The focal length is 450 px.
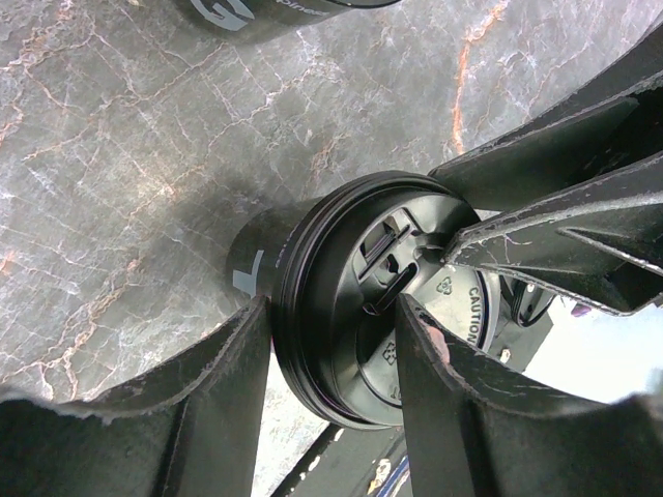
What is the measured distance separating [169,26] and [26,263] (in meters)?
0.11

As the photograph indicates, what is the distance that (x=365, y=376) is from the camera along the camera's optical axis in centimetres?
13.4

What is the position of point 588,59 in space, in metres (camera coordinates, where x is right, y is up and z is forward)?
(0.220, 0.162, 0.378)

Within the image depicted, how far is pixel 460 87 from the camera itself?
11.58 inches

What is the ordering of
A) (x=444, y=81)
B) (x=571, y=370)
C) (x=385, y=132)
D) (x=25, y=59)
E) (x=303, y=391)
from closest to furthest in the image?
1. (x=303, y=391)
2. (x=25, y=59)
3. (x=385, y=132)
4. (x=444, y=81)
5. (x=571, y=370)

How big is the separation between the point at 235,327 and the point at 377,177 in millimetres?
65

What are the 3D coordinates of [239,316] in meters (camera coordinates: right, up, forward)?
(-0.025, -0.018, 0.122)

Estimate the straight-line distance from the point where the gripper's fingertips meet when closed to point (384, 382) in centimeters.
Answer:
3.0

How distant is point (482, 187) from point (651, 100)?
61mm

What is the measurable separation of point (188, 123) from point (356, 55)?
10.4 centimetres

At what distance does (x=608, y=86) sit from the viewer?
15.0cm

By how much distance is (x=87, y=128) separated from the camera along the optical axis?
0.18 metres

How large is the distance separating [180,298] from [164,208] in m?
0.04

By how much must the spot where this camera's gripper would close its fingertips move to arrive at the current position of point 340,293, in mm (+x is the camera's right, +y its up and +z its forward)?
(3, 6, -24)

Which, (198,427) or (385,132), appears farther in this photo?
(385,132)

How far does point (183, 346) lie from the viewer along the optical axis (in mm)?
208

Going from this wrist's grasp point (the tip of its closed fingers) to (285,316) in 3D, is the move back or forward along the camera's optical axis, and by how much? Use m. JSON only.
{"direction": "back", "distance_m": 0.020}

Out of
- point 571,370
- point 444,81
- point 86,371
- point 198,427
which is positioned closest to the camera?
point 198,427

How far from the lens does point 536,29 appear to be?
0.33 meters

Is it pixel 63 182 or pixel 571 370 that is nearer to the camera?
pixel 63 182

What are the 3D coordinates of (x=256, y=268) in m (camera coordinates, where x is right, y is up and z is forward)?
(-0.030, -0.008, 0.182)

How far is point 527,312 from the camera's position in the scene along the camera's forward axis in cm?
34.3

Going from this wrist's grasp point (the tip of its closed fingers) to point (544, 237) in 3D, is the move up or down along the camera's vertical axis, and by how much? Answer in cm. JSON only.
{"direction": "up", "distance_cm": 2.3}

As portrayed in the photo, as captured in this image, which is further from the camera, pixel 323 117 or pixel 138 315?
pixel 323 117

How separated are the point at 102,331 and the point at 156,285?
0.03m

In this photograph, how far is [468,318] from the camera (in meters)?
0.16

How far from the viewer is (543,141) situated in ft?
0.51
